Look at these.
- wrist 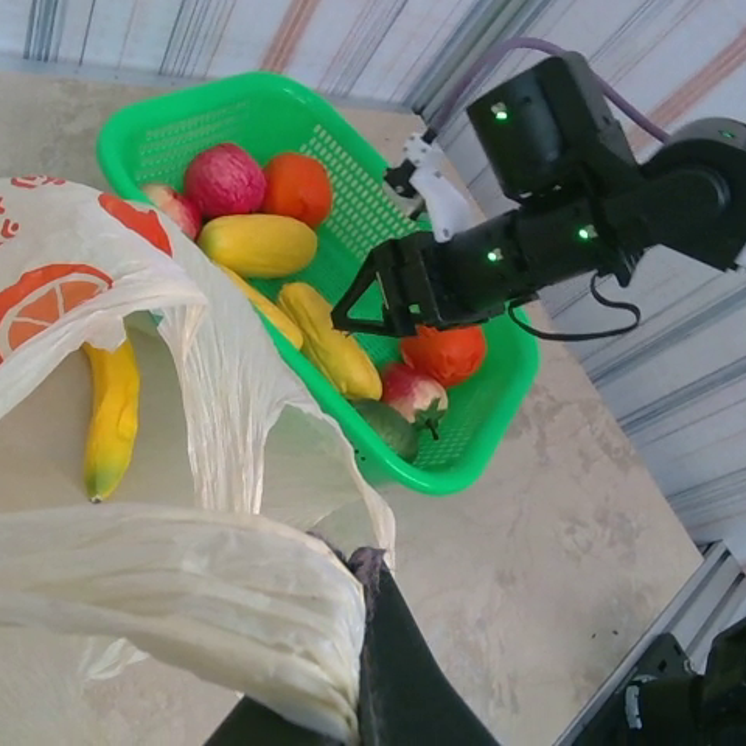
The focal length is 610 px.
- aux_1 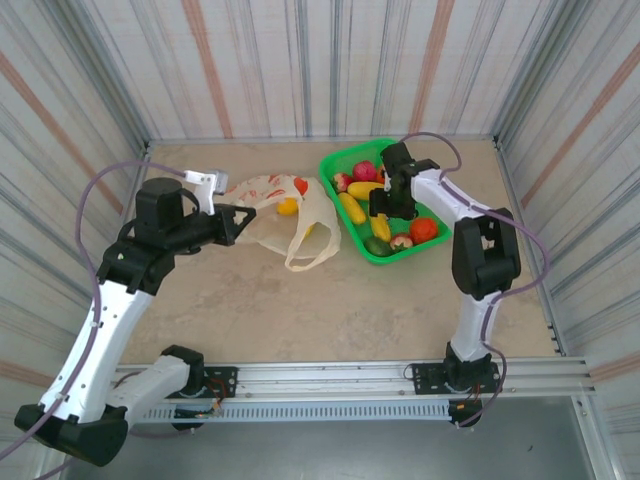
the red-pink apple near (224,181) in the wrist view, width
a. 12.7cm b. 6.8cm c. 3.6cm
b

